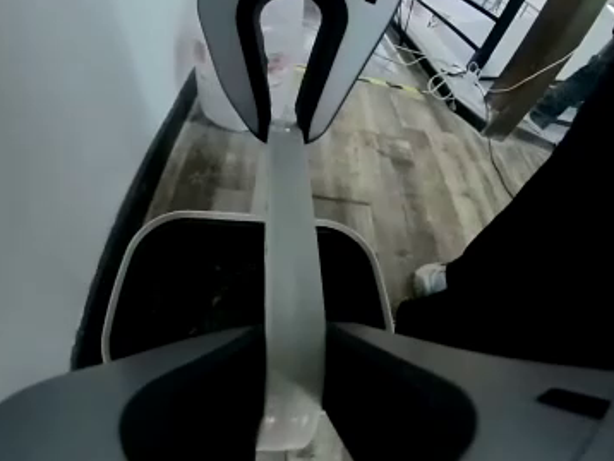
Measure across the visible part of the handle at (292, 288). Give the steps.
Physical size ≈ 2.2 cm
Opposite edges: (265, 288), (322, 288)
Size in the image = 322 - 265 = 57 px
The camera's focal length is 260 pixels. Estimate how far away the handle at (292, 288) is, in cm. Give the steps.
Distance = focal length × physical size / size in the image = 260 × 2.2 / 57 = 10.0 cm
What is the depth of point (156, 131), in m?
0.575
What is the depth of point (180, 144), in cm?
70.9
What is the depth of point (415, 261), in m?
0.621
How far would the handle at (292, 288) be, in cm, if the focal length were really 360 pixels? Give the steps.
Distance = focal length × physical size / size in the image = 360 × 2.2 / 57 = 13.9 cm
